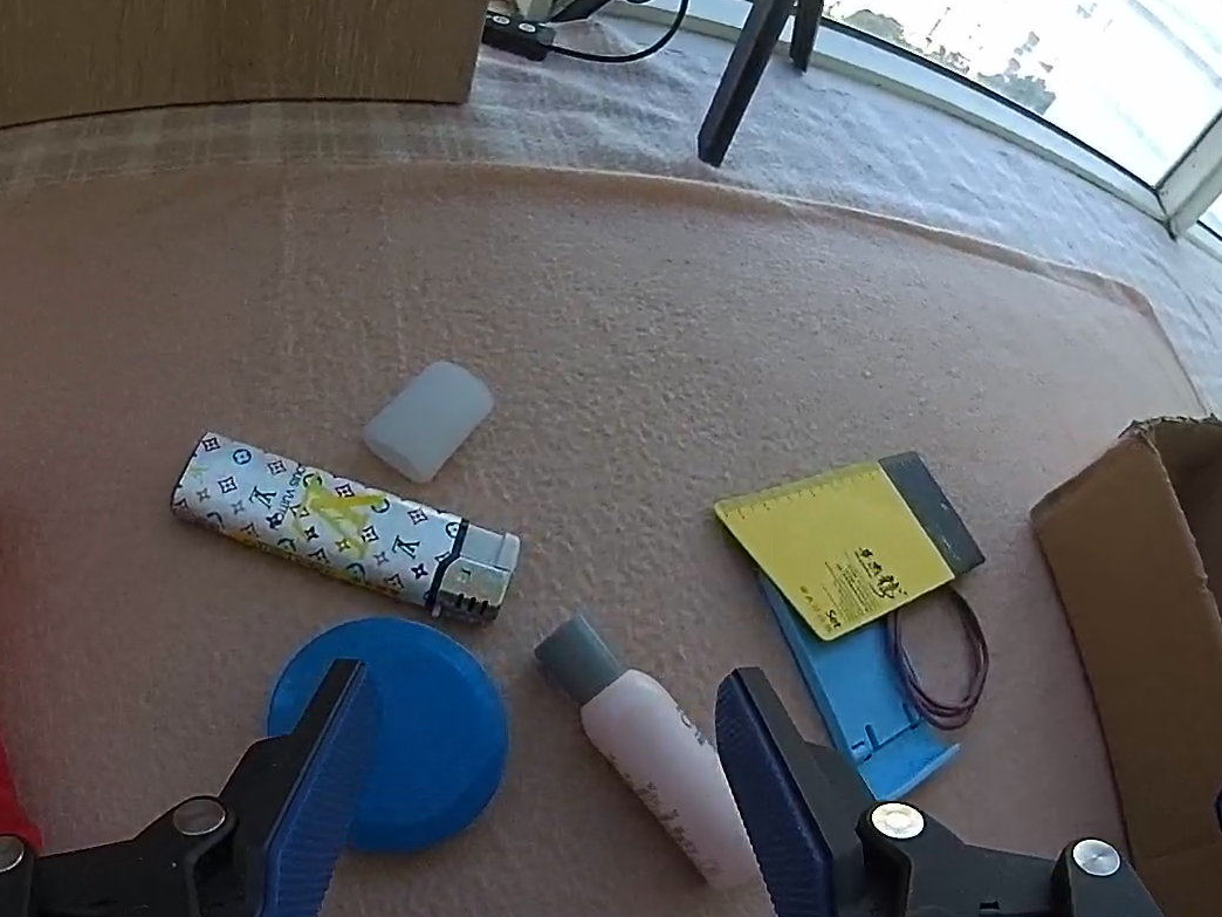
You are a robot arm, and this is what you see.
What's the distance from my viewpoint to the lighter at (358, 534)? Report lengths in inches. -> 7 in
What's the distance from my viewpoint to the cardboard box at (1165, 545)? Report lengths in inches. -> 8 in
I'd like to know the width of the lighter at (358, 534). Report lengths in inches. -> 1 in
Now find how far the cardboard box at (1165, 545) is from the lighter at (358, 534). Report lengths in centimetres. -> 28 cm
